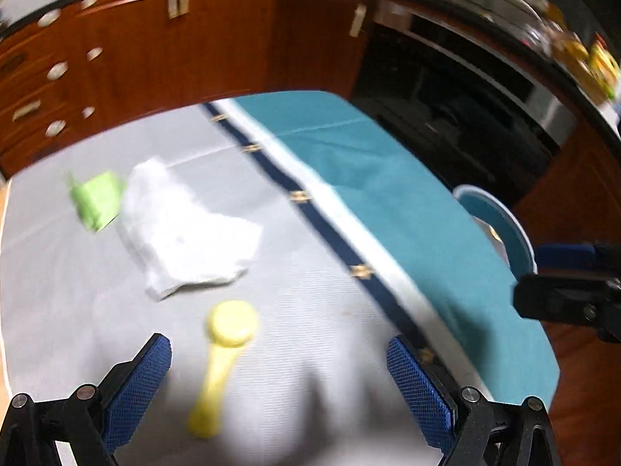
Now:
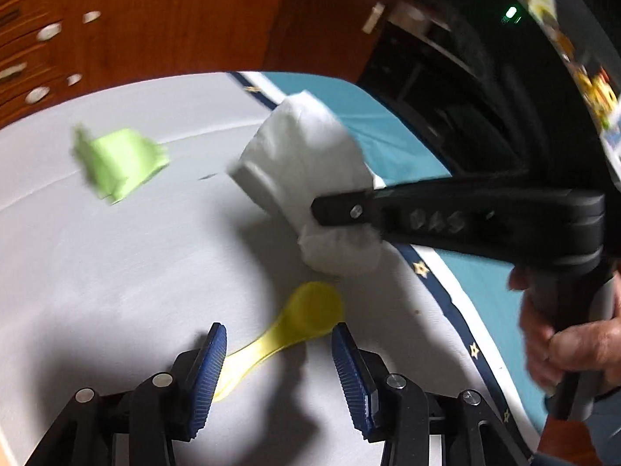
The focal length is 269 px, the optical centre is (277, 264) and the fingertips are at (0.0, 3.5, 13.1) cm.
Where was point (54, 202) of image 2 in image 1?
[56, 234]
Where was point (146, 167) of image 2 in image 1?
[120, 202]
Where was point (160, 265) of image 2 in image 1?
[125, 281]
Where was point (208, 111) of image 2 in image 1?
[176, 146]
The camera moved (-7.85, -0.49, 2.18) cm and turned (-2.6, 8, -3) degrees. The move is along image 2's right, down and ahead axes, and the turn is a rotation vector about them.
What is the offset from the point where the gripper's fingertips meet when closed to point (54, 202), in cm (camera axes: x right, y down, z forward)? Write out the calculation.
In image 1: (56, 234)
Lens distortion: too large to triangulate
Estimated depth ≈ 14.4 cm
Right of the camera ≈ -16.5 cm
Down from the camera ≈ -4.5 cm
Offset = (right, down, depth) − fingertips = (-16.5, -4.5, 14.4) − (0.0, 3.5, 13.1) = (-16.5, -8.0, 1.3) cm
Would the fingertips close on that exact spot? no
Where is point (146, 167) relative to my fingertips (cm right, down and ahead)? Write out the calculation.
In image 1: (120, 202)
Lens distortion: too large to triangulate
Estimated depth ≈ 17.1 cm
Right of the camera ≈ -9.6 cm
Down from the camera ≈ -7.0 cm
Offset = (right, down, depth) − fingertips = (-9.6, -7.0, 17.1) − (0.0, 3.5, 13.1) = (-9.6, -10.5, 4.0) cm
Would the fingertips close on that exact spot? no
